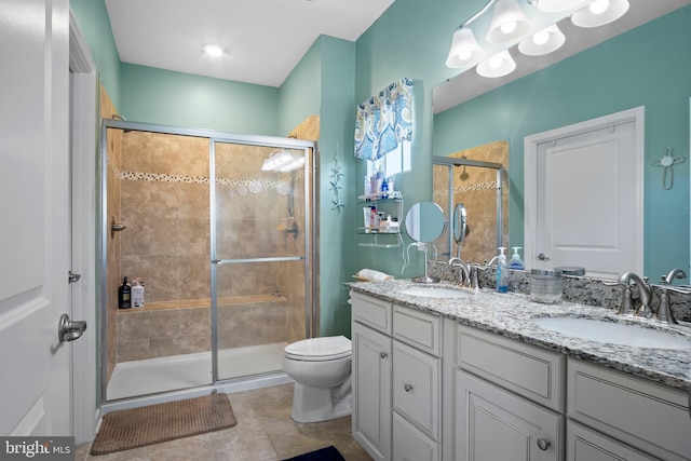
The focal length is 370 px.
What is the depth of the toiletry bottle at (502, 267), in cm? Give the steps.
Endpoints: (501, 246), (501, 293)
Physical span ≈ 21.9 cm
Apparent span = 293 − 246 = 47 px
Depth = focal length × physical span / apparent span = 370 × 21.9 / 47 = 172.4 cm
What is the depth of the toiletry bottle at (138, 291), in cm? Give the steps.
Endpoints: (137, 278), (137, 308)
Physical span ≈ 26.7 cm
Apparent span = 308 − 278 = 30 px
Depth = focal length × physical span / apparent span = 370 × 26.7 / 30 = 329.3 cm
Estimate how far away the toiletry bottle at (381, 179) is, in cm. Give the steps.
Endpoints: (380, 164), (380, 192)
Physical span ≈ 18.9 cm
Apparent span = 192 − 164 = 28 px
Depth = focal length × physical span / apparent span = 370 × 18.9 / 28 = 249.7 cm
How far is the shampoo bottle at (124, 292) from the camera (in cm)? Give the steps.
Endpoints: (125, 276), (124, 309)
Physical span ≈ 29.1 cm
Apparent span = √((125 − 124)² + (309 − 276)²) = 33 px
Depth = focal length × physical span / apparent span = 370 × 29.1 / 33 = 326.3 cm
